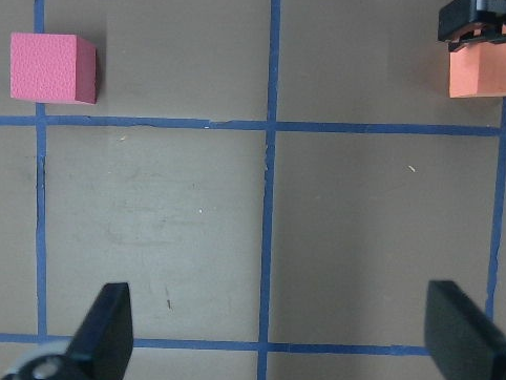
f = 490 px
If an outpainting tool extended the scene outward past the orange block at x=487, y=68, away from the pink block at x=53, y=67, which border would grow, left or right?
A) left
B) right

B

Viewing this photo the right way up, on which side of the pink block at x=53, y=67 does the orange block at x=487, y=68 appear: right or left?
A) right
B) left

A

